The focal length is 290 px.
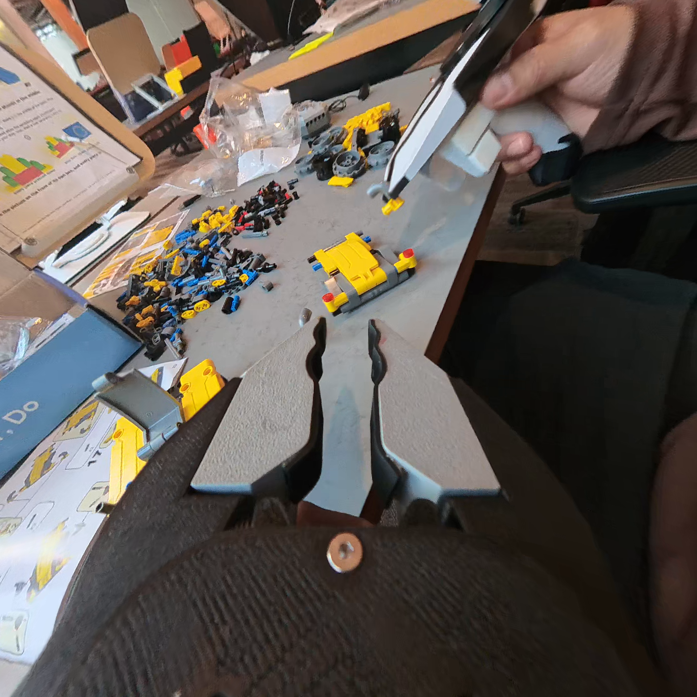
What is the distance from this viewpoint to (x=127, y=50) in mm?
1475

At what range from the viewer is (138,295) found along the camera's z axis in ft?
1.17

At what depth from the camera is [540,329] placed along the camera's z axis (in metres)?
0.25

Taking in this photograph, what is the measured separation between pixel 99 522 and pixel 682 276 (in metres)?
0.91

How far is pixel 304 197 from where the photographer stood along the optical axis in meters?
0.37

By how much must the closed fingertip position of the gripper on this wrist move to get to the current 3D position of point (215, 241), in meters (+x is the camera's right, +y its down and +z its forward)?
(-0.172, -0.124, 0.226)

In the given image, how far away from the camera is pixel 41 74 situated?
457mm

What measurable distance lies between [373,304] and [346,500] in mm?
131

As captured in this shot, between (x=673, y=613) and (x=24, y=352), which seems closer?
(x=673, y=613)

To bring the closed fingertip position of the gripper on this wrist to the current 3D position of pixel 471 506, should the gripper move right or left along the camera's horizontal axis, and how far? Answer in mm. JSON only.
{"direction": "right", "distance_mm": 26}

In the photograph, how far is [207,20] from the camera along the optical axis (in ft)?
14.07

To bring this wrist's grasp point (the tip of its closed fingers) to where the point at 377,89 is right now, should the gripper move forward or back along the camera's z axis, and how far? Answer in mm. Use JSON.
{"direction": "forward", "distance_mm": 397}

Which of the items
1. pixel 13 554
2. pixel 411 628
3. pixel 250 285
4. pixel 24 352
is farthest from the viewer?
pixel 24 352

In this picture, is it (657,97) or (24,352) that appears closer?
(657,97)

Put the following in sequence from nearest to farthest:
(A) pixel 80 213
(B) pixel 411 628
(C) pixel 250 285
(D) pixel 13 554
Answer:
1. (B) pixel 411 628
2. (D) pixel 13 554
3. (C) pixel 250 285
4. (A) pixel 80 213

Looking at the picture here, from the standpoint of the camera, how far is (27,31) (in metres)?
4.39

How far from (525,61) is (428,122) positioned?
65 mm

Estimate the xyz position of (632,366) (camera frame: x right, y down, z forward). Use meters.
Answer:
(0.203, 0.013, 0.209)

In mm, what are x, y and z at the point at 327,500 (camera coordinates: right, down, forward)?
(-10, 75, 145)

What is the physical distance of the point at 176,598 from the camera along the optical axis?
0.04 metres

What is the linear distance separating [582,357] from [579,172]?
14.6cm

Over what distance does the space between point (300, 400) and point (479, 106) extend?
22.2 centimetres

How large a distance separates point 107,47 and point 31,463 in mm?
2123

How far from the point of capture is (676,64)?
0.568ft

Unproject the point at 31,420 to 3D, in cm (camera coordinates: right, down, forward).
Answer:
(-25.7, 5.8, 23.7)

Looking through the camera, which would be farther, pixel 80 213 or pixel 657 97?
pixel 80 213

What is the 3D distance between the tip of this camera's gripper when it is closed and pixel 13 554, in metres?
0.24
